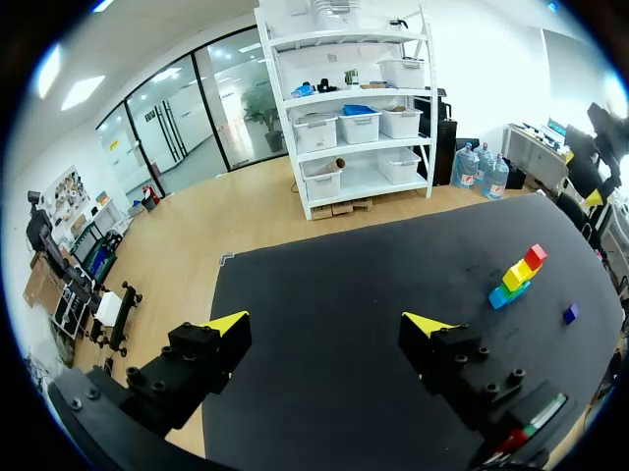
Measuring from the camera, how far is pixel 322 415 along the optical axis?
0.210 metres

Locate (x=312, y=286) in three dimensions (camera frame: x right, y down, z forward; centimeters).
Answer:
(-2.3, 8.7, 38.3)

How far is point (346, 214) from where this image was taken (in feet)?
5.654

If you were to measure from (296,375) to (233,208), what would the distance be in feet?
7.072

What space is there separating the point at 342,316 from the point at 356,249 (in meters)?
0.154

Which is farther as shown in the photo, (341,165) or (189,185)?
(189,185)

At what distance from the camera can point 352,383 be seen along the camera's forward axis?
0.243m

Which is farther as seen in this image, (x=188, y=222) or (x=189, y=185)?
(x=189, y=185)

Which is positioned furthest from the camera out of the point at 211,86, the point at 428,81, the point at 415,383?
the point at 211,86

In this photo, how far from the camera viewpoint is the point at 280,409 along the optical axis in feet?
0.722

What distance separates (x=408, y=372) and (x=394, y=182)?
1.621m

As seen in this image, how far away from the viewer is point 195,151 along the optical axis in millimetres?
2642

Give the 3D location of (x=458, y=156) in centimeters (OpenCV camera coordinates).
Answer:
(132.2, -82.0, 160.3)

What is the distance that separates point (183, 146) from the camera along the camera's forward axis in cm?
249.5

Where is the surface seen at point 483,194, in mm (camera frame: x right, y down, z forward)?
(1646, -467, 1642)

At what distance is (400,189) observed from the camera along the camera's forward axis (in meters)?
1.642

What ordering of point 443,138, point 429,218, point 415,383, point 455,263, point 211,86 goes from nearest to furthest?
point 415,383, point 455,263, point 429,218, point 443,138, point 211,86

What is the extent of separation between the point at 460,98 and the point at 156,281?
355.0cm

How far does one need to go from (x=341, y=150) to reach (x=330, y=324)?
51.38 inches

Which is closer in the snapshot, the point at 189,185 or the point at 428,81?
the point at 428,81

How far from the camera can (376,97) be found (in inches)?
57.46

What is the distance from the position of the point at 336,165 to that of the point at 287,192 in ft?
2.846

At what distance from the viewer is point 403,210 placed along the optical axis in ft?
5.378
